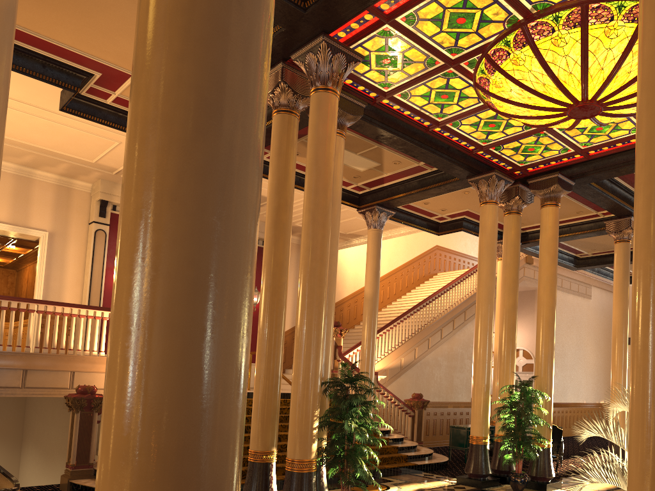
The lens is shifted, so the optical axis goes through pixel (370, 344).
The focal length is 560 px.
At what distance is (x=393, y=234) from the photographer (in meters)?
16.4

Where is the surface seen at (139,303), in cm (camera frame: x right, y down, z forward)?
(-54, -9, 130)

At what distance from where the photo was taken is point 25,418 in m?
16.8

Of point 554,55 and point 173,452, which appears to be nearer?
point 173,452

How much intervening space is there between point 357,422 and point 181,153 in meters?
5.93

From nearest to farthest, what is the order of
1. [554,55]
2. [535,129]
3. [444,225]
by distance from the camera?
[554,55]
[535,129]
[444,225]

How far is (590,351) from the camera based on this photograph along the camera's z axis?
77.2 feet

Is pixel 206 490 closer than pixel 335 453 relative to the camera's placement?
Yes

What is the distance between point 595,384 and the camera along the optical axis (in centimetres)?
2385

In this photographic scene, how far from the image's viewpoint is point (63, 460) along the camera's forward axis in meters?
13.8

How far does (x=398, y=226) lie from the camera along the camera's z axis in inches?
621

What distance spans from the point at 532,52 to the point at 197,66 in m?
6.50

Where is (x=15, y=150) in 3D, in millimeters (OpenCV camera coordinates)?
(-7427, -4022, 11525)

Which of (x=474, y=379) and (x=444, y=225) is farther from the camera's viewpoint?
(x=444, y=225)

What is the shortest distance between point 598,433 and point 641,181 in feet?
6.45

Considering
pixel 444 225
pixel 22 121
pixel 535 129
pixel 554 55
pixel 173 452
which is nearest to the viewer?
pixel 173 452

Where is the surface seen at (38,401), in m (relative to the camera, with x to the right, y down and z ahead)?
(-9.52, 1.64, 15.96)

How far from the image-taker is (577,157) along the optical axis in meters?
10.4

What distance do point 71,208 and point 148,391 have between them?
45.9 feet

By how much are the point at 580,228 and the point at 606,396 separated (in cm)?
1248

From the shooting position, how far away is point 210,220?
4.38 feet

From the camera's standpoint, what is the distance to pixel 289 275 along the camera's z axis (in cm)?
1746

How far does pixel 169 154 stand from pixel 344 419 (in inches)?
225
